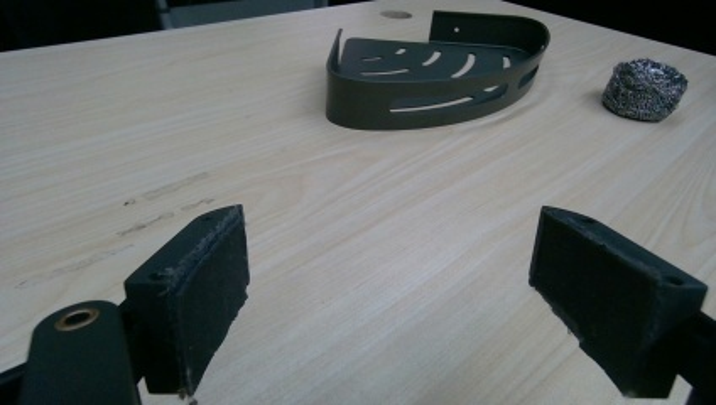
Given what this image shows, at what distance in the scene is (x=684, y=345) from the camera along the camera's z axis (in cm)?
6.4

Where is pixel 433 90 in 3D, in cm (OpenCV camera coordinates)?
(5.9, -8.8, 28.6)

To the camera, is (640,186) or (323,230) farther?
(640,186)

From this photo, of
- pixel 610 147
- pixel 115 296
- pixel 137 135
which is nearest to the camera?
pixel 115 296

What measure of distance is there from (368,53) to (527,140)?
0.212m

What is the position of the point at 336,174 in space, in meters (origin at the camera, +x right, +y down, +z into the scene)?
(-0.014, -0.019, 0.248)

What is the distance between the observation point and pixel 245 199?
22.6 centimetres

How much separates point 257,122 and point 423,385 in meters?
0.228

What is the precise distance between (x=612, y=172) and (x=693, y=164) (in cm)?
7.4

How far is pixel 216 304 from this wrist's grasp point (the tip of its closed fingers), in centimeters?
5.5

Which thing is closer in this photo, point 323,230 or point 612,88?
point 323,230

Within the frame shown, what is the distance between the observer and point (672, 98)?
12.38 inches

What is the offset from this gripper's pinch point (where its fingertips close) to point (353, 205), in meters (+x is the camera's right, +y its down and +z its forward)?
(-0.012, -0.006, 0.114)

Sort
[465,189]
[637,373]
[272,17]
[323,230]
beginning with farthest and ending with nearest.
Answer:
1. [272,17]
2. [465,189]
3. [323,230]
4. [637,373]

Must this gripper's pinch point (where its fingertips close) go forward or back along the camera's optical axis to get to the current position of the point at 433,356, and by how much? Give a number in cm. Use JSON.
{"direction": "forward", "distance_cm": 4.3}

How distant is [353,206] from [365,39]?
303 millimetres

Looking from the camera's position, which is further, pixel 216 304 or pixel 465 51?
pixel 465 51

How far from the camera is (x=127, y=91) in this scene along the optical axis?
1.061 ft

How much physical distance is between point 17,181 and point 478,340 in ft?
0.934

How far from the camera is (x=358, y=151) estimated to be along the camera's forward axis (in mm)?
271

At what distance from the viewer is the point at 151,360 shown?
65 millimetres

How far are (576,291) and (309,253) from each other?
0.450ft

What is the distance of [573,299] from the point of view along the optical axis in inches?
3.29

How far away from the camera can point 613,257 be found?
0.072m

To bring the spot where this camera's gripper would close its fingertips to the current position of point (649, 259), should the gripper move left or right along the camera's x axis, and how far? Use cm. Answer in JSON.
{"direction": "right", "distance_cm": 4.6}

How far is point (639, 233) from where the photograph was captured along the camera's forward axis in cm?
22.0

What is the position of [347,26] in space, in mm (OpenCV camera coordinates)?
(-15, -237, 489)
